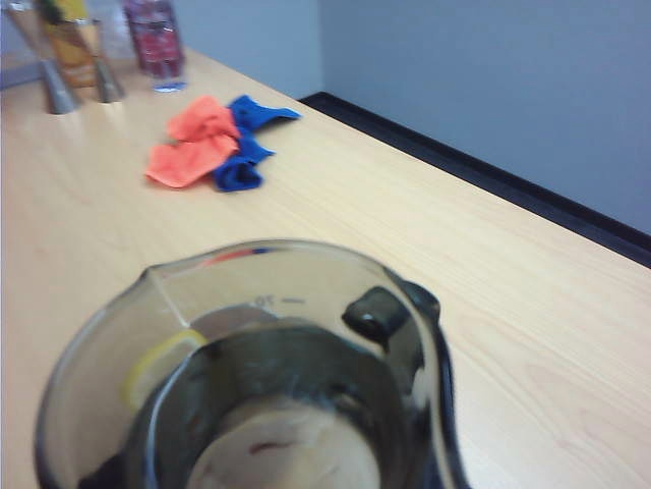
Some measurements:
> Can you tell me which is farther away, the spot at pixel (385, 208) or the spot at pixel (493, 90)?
the spot at pixel (493, 90)
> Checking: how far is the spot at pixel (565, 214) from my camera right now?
~66.8 in
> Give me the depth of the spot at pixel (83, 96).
~32.8 in
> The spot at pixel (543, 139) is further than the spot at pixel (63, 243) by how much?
~43.1 in
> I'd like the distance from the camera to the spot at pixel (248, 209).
~22.2 in
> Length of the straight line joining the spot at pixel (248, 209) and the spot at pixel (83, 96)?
~19.3 in
